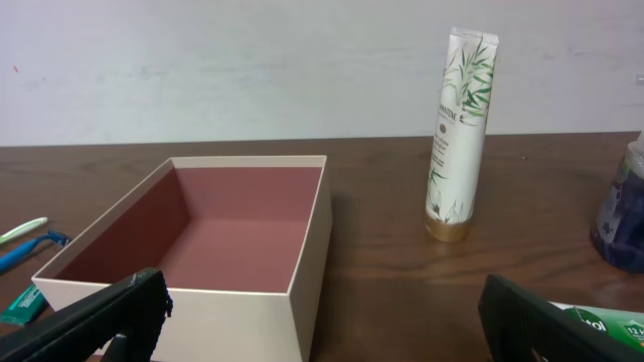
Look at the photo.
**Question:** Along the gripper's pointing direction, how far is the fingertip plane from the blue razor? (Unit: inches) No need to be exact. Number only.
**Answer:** 9

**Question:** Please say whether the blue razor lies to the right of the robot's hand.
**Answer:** no

